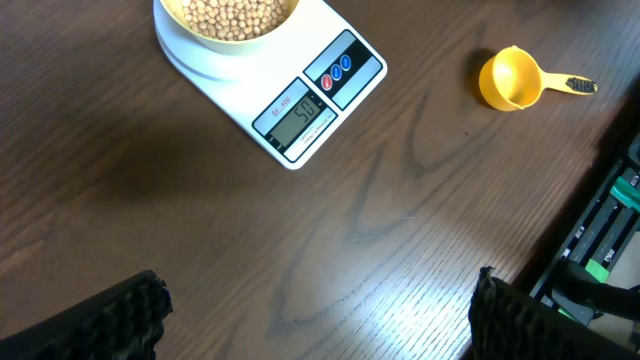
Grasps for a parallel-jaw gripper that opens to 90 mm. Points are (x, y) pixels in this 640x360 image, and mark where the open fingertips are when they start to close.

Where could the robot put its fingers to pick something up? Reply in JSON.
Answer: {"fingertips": [[481, 54], [524, 118]]}

